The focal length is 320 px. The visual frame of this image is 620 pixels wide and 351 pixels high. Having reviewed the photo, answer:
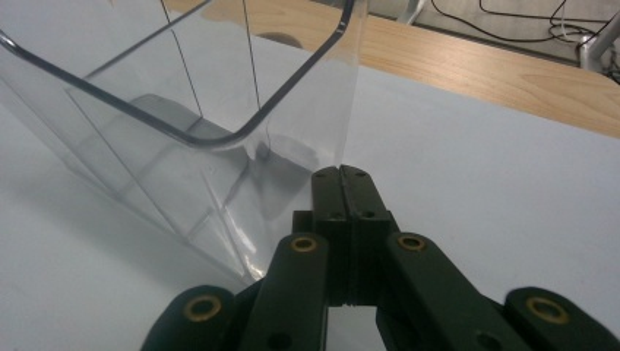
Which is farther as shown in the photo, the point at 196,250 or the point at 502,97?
the point at 502,97

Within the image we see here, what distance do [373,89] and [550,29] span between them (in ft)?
5.318

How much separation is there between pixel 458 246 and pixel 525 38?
155.6cm

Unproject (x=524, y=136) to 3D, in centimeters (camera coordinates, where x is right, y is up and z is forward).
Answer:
(11.5, 2.1, 16.9)

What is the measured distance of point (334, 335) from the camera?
0.114 metres

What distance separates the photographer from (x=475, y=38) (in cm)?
130.4

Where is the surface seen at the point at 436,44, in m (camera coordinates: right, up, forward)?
(0.102, 0.105, 0.255)

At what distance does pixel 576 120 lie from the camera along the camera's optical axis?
0.680 feet

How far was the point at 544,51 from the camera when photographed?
1256mm

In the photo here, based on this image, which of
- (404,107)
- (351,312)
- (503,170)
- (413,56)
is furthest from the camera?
(413,56)

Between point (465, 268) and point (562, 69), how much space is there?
20.6 cm

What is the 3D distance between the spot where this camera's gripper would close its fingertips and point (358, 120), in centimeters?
7.6

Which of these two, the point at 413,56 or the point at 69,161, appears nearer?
the point at 69,161

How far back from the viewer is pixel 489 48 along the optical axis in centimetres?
25.3

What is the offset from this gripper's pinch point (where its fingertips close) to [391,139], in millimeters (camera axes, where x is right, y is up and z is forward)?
(34, 25, 56)

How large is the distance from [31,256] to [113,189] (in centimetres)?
4.0

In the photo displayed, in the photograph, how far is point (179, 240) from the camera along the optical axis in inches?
5.27

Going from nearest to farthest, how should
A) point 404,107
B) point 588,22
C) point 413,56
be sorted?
point 404,107
point 413,56
point 588,22

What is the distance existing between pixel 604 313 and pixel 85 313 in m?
0.194

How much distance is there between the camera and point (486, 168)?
157 mm

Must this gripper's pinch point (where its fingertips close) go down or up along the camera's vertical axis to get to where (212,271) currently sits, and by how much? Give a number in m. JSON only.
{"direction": "down", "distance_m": 0.027}

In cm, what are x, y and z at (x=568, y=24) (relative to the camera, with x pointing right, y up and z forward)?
(111.7, 65.3, 136.5)

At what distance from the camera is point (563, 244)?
0.134 m

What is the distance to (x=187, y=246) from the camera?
131 mm

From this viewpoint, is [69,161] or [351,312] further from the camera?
[69,161]

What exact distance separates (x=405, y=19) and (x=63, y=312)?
1479mm

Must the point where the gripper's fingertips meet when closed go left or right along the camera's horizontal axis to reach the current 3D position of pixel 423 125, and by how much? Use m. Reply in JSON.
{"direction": "right", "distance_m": 0.054}
